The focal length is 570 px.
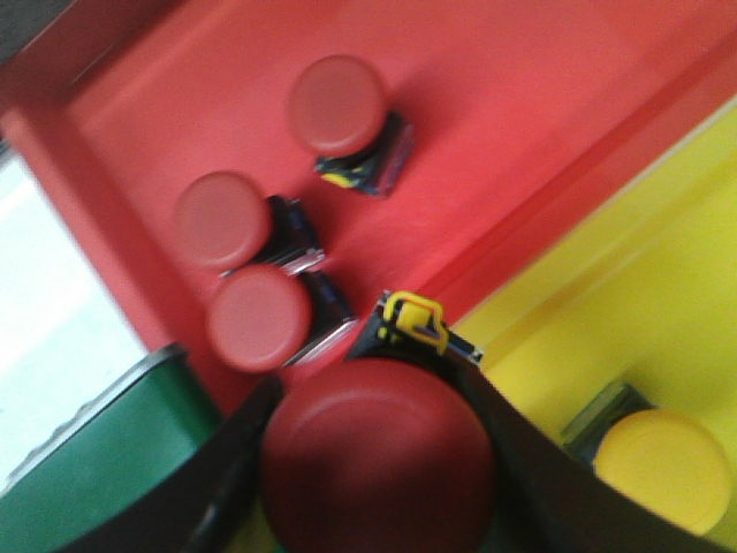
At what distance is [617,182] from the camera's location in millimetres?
233

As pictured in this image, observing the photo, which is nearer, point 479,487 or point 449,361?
point 479,487

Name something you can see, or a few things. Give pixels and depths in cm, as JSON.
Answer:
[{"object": "red button", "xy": [379, 462], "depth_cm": 7.7}]

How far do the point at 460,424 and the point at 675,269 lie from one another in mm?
211

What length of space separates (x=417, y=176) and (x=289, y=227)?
7.1 cm

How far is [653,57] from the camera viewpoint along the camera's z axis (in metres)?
0.265

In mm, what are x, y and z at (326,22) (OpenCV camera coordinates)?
(-20, -127, 301)

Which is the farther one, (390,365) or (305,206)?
(305,206)

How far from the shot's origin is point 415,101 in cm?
28.5

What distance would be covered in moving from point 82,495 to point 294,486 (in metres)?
0.181

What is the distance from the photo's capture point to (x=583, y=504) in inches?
2.56

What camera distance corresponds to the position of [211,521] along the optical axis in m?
0.066

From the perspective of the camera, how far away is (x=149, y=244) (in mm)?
298

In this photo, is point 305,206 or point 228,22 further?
point 228,22

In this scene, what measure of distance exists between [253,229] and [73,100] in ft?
0.591

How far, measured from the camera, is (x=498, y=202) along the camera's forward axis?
27.0 centimetres

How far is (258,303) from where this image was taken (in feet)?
0.682

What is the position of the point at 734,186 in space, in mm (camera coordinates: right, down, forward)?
(162, -34, 251)
